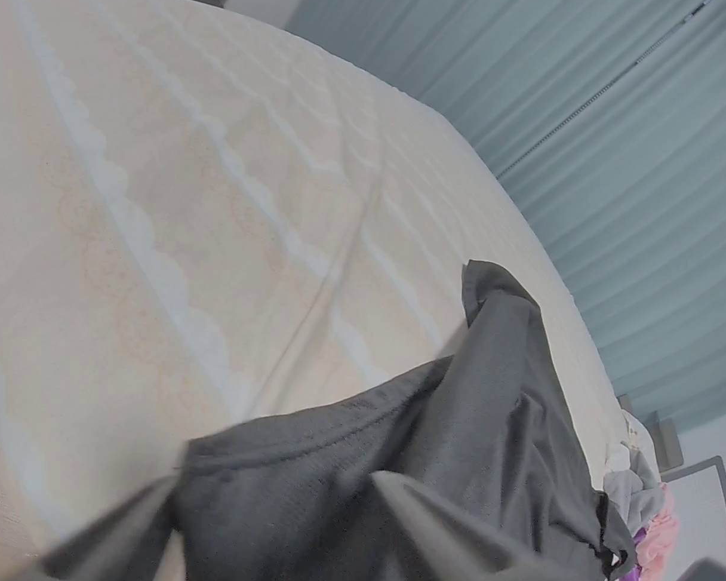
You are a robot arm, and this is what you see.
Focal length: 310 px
Query: In this picture, how far from the camera is the spot at (77, 206)? Use mm. Number only.
Result: 89
Query: What's the depth to the spot at (184, 261)? Use mm. Number only.
Result: 113
Query: what depth is the spot at (402, 337) at
Use mm. Number only.
Result: 191
Query: From where this photo was taken, how far away is the spot at (316, 71)? Use mm. Number only.
Result: 395
